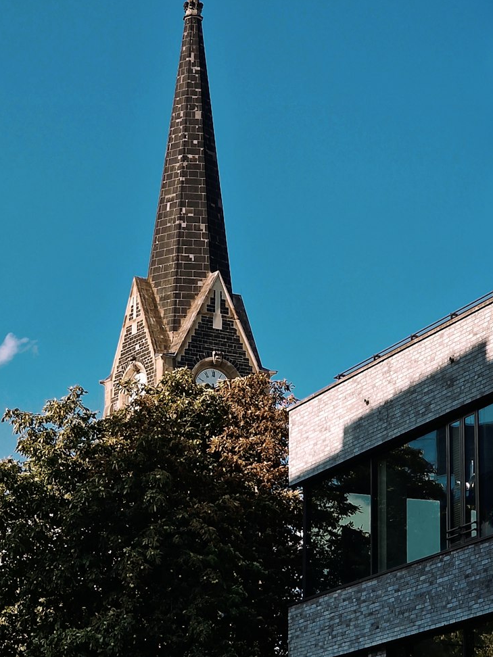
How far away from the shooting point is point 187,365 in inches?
2743

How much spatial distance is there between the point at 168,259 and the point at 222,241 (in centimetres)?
285

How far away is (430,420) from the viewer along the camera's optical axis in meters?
25.3

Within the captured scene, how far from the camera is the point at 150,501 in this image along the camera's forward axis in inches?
1263

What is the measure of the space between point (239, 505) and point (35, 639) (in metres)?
5.34

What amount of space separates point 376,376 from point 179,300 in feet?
147

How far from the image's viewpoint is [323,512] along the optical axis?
28.9 metres

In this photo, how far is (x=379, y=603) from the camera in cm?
2575

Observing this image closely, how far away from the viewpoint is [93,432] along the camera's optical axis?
35557 mm

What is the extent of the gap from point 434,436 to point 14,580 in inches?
445

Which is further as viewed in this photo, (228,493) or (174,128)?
(174,128)

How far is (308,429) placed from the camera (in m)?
29.6

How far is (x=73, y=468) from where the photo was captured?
34334mm

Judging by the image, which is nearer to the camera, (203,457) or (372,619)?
(372,619)

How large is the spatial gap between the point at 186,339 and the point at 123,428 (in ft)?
113

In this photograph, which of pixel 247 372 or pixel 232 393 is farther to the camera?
pixel 247 372

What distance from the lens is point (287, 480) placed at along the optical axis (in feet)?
120

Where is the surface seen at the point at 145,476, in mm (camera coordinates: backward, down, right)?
(-32604, 3041, -2078)

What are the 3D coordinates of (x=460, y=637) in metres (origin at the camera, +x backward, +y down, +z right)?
(-23.66, 4.59, 3.18)

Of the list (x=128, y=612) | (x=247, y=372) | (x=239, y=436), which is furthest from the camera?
(x=247, y=372)

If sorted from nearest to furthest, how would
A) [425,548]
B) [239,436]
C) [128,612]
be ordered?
1. [425,548]
2. [128,612]
3. [239,436]

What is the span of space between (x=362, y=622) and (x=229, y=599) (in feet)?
20.8

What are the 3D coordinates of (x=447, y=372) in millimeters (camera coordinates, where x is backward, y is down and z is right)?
(-25195, 689, 3172)
